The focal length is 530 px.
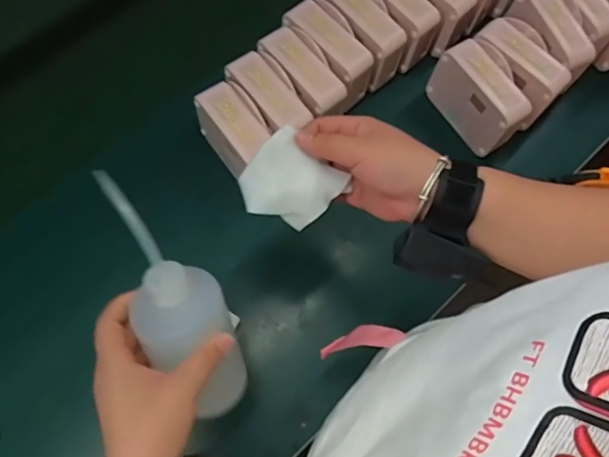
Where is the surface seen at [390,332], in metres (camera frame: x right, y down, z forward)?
(0.077, 0.094, 0.476)

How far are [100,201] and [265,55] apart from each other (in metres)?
0.298

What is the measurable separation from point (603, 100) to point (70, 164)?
77.1 centimetres

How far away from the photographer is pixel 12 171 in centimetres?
70.1

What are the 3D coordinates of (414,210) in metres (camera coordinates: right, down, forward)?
(0.090, -0.015, 0.428)

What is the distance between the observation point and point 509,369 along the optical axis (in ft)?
0.790

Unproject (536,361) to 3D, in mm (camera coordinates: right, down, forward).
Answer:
(103, 59, 233)

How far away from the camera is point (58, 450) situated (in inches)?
24.77

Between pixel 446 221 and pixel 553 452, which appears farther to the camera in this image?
pixel 446 221

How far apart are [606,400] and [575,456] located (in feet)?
0.082

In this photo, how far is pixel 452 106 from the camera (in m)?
0.697

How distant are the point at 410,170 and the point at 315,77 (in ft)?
0.858

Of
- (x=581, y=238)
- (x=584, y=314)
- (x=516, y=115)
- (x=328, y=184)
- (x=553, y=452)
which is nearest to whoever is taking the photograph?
(x=553, y=452)

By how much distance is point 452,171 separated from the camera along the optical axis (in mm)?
414

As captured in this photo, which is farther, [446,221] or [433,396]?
[446,221]

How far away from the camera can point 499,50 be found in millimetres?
649

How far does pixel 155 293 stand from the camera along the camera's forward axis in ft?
1.331

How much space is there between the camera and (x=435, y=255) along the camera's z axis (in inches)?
16.33

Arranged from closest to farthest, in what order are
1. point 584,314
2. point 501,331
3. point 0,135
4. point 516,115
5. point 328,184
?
point 584,314 < point 501,331 < point 328,184 < point 516,115 < point 0,135

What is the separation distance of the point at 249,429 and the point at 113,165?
392mm

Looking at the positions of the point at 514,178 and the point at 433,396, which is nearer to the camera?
the point at 433,396

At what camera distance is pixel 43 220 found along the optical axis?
704 mm

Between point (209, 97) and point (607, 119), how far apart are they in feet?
1.962
